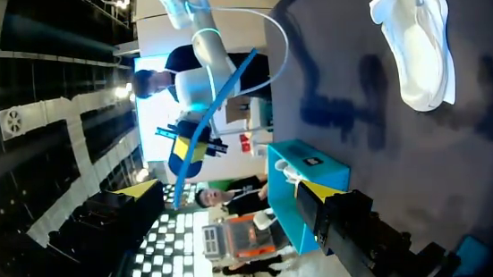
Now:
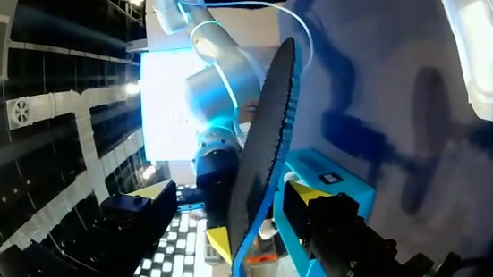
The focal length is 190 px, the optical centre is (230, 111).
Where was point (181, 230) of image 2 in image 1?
[177, 231]
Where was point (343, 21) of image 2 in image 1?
[318, 32]
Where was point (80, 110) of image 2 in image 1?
[72, 116]
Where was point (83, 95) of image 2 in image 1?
[73, 101]
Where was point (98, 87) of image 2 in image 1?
[88, 92]
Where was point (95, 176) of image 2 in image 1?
[89, 182]
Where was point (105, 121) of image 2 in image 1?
[95, 126]
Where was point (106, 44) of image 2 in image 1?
[93, 49]
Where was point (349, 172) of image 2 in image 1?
[327, 155]
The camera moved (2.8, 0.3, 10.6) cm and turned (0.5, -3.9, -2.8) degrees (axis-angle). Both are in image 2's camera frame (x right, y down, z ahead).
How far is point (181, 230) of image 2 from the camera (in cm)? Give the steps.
Match in image 1: (177, 231)
Lens distortion: too large to triangulate
Depth by eye ~ 497.8 cm
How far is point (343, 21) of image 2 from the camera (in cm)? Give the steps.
Match in image 1: (318, 32)
Lens distortion: too large to triangulate
Depth by eye ~ 39.6 cm
